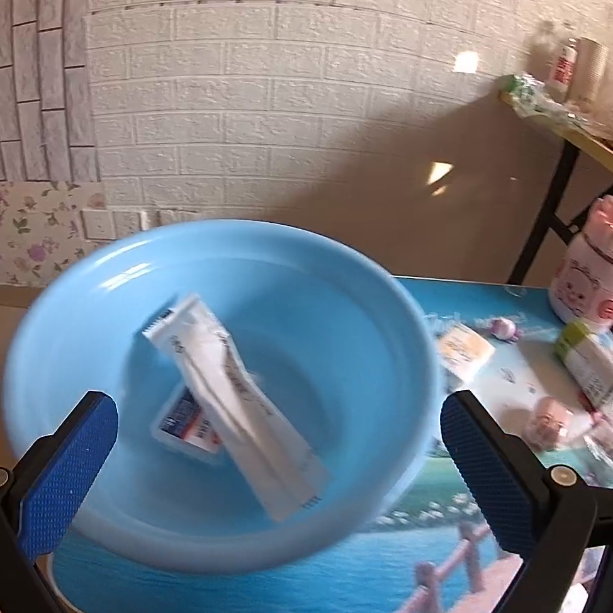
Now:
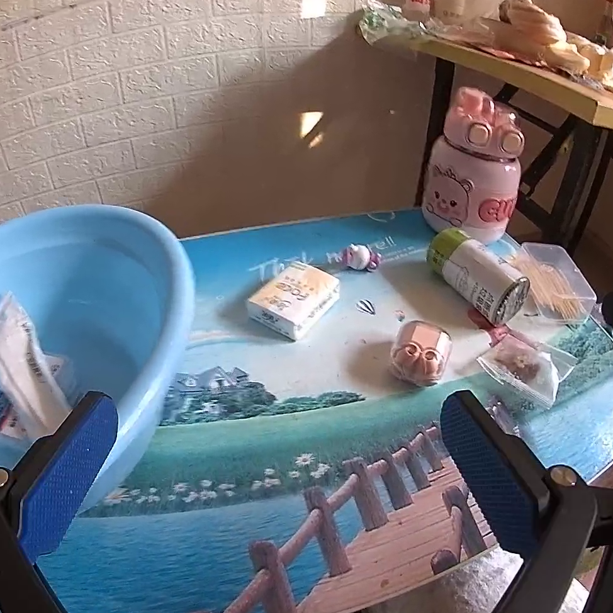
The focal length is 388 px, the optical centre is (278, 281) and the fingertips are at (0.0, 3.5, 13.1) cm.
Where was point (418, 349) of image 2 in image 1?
[551, 421]
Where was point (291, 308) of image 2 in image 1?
[460, 367]
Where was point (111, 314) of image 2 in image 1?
[294, 340]
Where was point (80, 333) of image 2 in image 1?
[261, 352]
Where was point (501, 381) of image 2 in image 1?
[598, 457]
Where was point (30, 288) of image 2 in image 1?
[215, 294]
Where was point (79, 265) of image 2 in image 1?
[279, 286]
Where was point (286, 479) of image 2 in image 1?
[447, 513]
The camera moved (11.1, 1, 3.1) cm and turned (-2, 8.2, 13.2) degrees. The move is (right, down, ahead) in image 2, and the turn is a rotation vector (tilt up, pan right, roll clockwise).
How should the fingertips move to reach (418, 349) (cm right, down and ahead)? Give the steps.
Same point in image 1: (551, 421)
Lens distortion: too large to triangulate
Depth by eye ≈ 24.3 cm
Right of the camera ≈ 9.3 cm
Down from the camera ≈ 4.5 cm
Offset = (right, down, depth) − fingertips = (9.3, 4.5, 24.3) − (0.0, 3.5, 13.1) = (9.3, 1.0, 11.2) cm
Would closing now pinch that exact spot? no
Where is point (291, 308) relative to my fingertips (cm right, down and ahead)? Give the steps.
Same point in image 1: (460, 367)
Lens distortion: too large to triangulate
Depth by eye ≈ 28.4 cm
Right of the camera = (x − centre x) × depth / focal length = (291 − 278) × 28.4 / 388 = 1.0 cm
Down from the camera = (y − centre y) × depth / focal length = (308 − 281) × 28.4 / 388 = 2.0 cm
Offset = (right, down, depth) − fingertips = (1.0, 2.0, 28.4) − (0.0, 3.5, 13.1) = (1.0, -1.5, 15.3) cm
Would closing now pinch that exact spot? no
